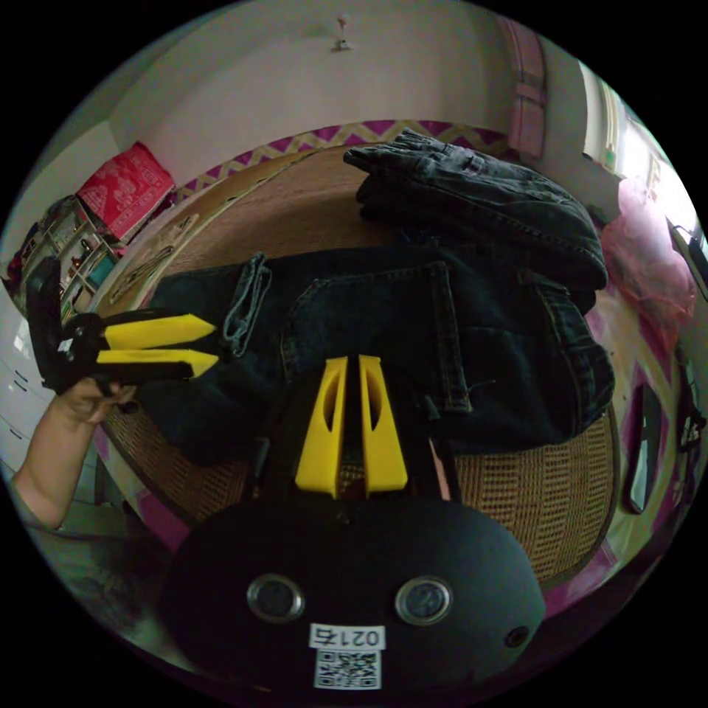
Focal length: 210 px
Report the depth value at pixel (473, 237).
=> Roughly 235 millimetres.
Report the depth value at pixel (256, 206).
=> Roughly 589 millimetres.
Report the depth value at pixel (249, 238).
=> Roughly 452 millimetres.
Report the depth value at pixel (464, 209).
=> Roughly 214 millimetres.
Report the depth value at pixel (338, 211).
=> Roughly 441 millimetres.
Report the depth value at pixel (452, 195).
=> Roughly 208 millimetres.
